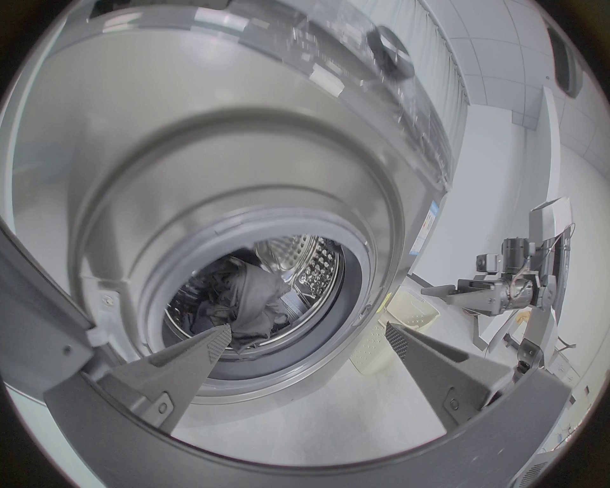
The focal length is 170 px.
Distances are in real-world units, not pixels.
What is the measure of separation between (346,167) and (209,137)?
108mm

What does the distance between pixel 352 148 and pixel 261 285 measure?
12.25 inches

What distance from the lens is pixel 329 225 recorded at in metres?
0.152

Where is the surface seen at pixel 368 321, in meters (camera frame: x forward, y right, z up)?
(0.341, 0.148, -0.177)

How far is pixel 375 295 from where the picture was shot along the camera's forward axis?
29.7 centimetres

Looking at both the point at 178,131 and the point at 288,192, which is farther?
the point at 288,192

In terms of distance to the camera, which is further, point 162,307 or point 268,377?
point 268,377

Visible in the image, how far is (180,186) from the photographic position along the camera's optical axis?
3.35 inches

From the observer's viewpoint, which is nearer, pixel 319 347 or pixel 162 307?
pixel 162 307

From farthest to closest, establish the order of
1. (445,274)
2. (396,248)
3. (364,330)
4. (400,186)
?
(445,274), (364,330), (396,248), (400,186)

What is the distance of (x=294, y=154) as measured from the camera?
0.110 metres

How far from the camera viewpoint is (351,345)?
0.366m

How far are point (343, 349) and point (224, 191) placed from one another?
0.403 meters

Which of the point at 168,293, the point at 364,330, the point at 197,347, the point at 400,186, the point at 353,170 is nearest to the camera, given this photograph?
the point at 197,347

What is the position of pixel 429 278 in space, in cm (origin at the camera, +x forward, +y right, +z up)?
(192.4, 174.0, -48.3)

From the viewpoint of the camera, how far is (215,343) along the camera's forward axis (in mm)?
79

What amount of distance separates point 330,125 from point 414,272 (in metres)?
2.594

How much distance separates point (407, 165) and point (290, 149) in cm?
14.6

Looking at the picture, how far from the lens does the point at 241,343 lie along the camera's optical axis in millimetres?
293

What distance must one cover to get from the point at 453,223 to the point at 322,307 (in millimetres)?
2321

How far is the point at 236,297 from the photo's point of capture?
318 millimetres

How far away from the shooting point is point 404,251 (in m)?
0.268

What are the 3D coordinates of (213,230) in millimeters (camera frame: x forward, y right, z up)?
(106, -63, 9)
